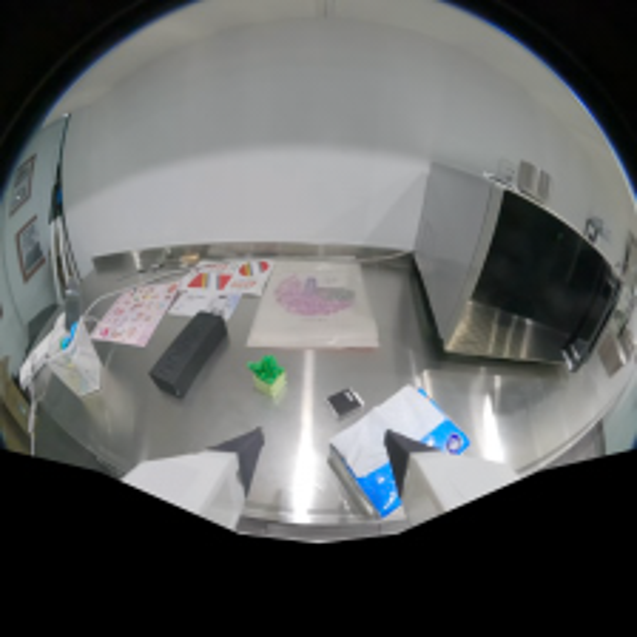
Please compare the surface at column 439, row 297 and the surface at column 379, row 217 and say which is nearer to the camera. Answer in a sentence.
Of the surface at column 439, row 297 and the surface at column 379, row 217, the one in front from the camera's view is the surface at column 439, row 297.
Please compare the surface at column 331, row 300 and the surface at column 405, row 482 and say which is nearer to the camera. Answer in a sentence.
Of the surface at column 331, row 300 and the surface at column 405, row 482, the one in front from the camera's view is the surface at column 405, row 482.
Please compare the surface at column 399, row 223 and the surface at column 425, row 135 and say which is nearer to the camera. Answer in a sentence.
Of the surface at column 399, row 223 and the surface at column 425, row 135, the one in front from the camera's view is the surface at column 425, row 135.
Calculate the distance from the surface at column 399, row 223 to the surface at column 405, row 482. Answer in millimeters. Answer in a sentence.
The surface at column 405, row 482 lies at a distance from the surface at column 399, row 223 of about 622 mm.
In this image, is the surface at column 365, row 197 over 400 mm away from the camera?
Yes
